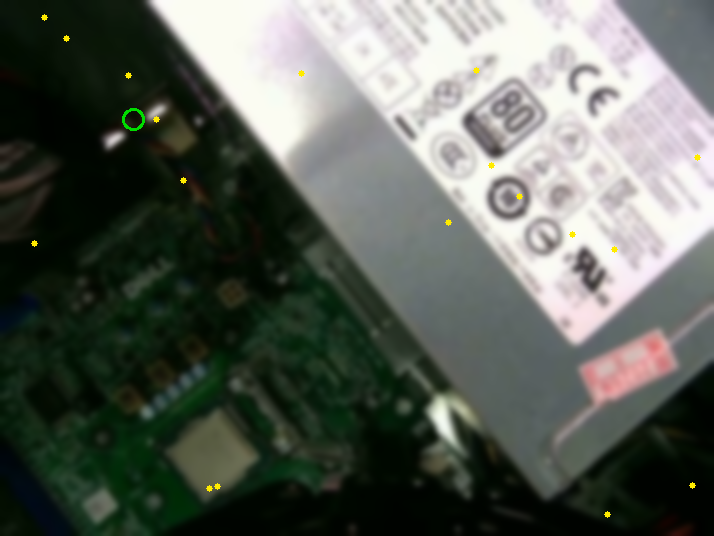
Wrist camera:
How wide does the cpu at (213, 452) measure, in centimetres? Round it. 3
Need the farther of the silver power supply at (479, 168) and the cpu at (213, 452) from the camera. cpu
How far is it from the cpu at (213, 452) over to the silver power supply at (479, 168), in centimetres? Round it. 18
